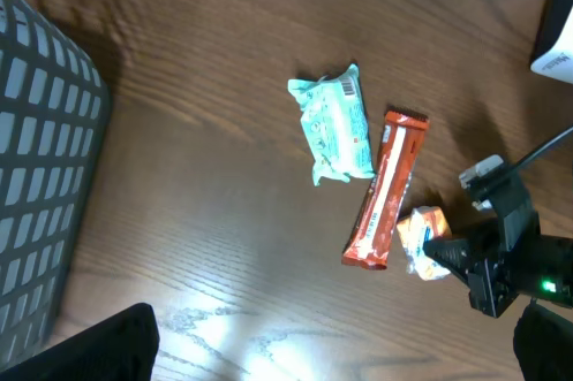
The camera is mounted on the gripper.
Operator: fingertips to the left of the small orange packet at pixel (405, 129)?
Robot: Yes
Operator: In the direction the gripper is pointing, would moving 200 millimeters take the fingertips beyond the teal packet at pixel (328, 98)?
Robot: No
